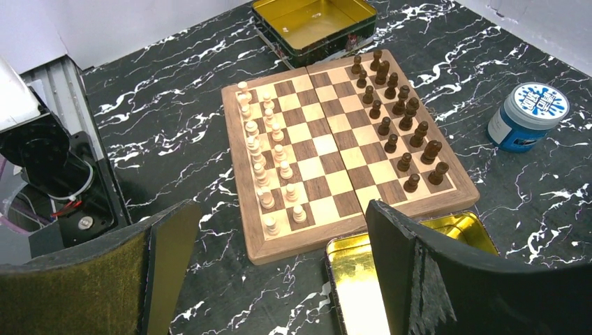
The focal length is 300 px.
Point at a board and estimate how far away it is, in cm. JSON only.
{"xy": [346, 174], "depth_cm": 39.0}
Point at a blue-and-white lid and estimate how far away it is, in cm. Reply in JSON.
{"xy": [541, 101], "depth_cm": 37.0}
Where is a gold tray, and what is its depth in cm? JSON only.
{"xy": [350, 261], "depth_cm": 35.4}
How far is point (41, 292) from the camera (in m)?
0.057
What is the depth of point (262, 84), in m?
0.487
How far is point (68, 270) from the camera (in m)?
0.063
